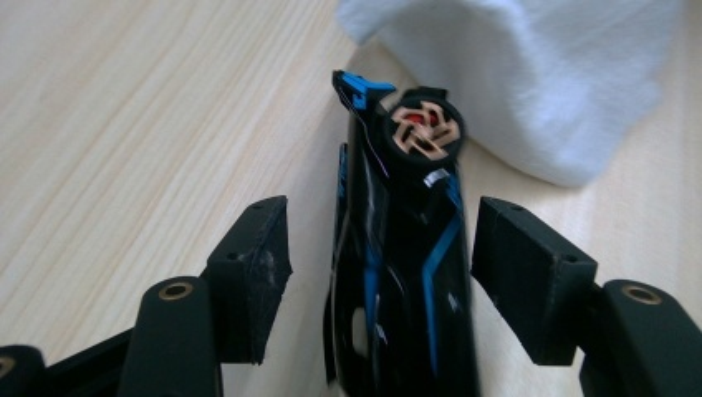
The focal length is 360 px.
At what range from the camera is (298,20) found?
20.4cm

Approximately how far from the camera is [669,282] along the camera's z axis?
0.429ft

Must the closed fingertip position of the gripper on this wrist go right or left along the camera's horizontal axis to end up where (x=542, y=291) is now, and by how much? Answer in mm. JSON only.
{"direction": "right", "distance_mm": 29}

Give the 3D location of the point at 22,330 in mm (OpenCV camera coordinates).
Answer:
(-138, 55, 150)

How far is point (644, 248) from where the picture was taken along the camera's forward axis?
136 mm

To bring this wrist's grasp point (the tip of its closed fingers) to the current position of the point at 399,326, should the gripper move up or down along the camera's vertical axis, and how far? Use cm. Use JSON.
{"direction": "down", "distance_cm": 1.9}

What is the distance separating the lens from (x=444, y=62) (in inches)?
6.18

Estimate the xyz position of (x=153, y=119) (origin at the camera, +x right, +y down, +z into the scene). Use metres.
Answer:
(-0.103, -0.041, 0.187)

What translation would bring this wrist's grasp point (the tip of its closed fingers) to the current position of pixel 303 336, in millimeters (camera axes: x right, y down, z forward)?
(-28, 45, 23)

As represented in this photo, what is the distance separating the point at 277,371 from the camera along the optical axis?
133 mm

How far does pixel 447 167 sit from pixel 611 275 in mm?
105

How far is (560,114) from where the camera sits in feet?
0.518

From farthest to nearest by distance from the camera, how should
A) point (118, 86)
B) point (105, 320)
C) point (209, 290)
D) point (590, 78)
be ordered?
point (118, 86) → point (590, 78) → point (105, 320) → point (209, 290)

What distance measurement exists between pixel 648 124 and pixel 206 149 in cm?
20.2

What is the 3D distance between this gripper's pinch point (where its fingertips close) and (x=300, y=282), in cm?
5.1

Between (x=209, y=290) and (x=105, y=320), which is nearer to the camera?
(x=209, y=290)

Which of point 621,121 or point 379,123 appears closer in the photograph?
point 379,123

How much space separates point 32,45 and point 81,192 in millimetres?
122

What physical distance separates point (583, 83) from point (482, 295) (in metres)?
0.116

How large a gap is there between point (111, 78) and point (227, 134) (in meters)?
0.086

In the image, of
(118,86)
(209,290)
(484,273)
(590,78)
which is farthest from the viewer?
(118,86)

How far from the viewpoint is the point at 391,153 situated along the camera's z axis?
2.89 inches

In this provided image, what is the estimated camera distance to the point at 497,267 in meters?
0.088

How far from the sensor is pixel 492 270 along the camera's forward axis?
0.090 meters

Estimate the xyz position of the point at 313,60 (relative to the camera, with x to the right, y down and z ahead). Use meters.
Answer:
(-0.020, -0.074, 0.191)

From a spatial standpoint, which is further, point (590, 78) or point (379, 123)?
point (590, 78)

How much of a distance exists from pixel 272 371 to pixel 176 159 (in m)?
0.109
